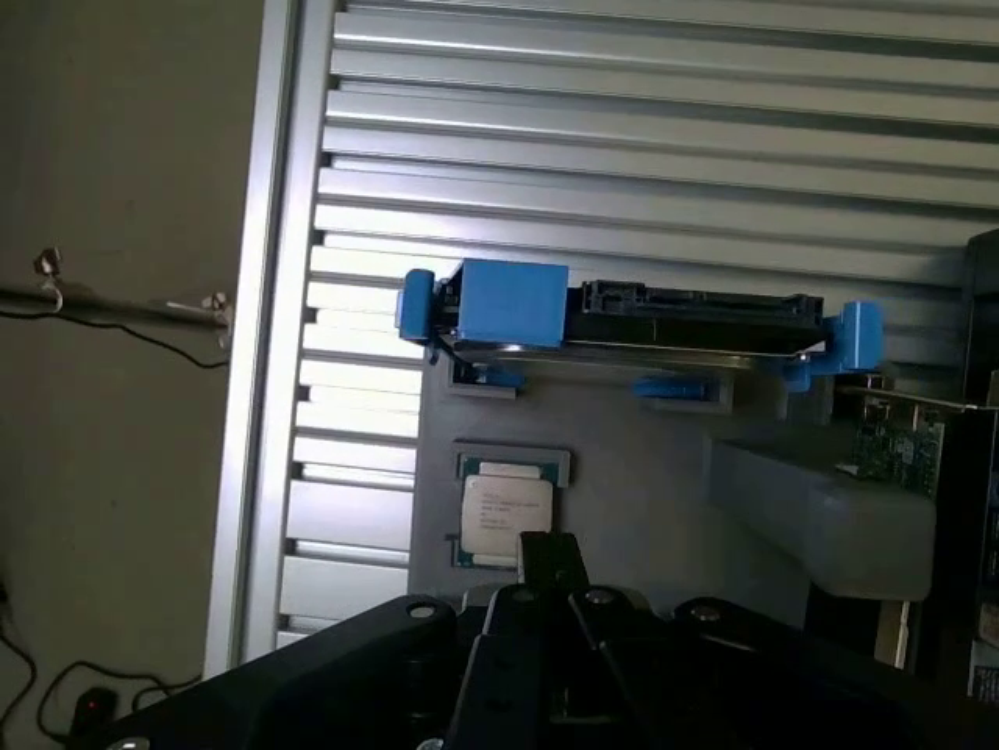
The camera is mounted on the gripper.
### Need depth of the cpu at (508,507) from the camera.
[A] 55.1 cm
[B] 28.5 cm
B

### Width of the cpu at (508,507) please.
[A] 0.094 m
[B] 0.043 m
B

